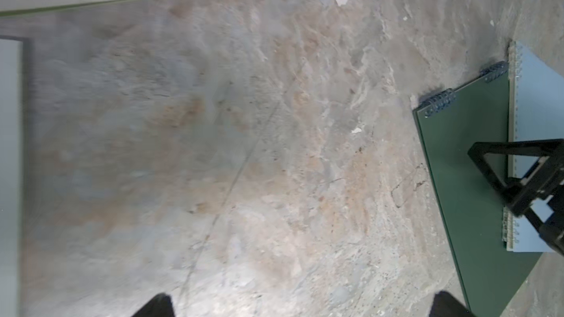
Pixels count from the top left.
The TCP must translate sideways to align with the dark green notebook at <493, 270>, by 23.7 cm right.
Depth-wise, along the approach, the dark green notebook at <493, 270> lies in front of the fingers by 16.6 cm.
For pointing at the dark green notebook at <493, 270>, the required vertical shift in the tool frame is down.
